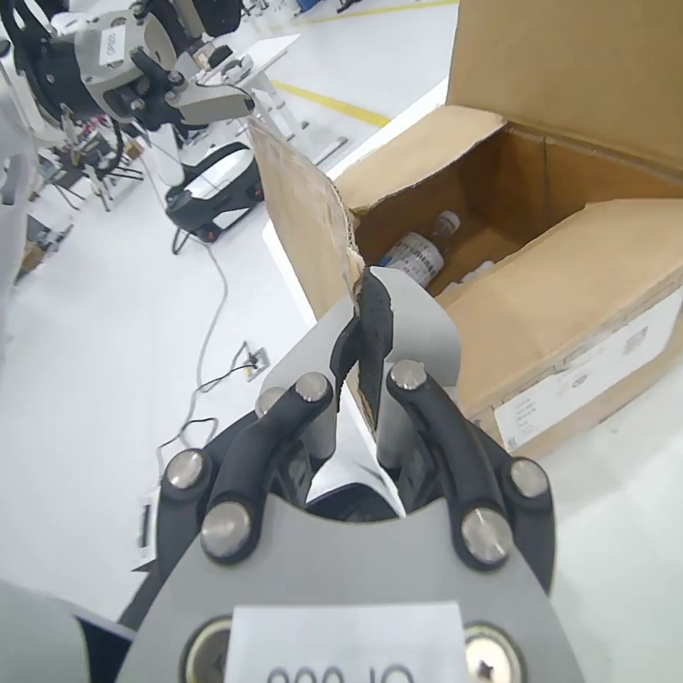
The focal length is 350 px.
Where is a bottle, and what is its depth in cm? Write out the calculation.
Location: (420, 254)
Edges: (409, 232), (443, 265)
Size in the image = sqrt((443 - 409)^2 + (265 - 232)^2) = 47 px
Real size: about 5.3 cm
Depth = focal length * real size / size in the image = 350 * 5.3 / 47 = 39.5 cm
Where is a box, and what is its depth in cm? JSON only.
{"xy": [628, 96], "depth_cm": 20.0}
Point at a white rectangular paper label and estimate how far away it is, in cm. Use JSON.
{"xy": [548, 402], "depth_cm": 19.7}
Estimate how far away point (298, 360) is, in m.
0.096
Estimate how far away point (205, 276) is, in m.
2.074
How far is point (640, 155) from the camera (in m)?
0.206
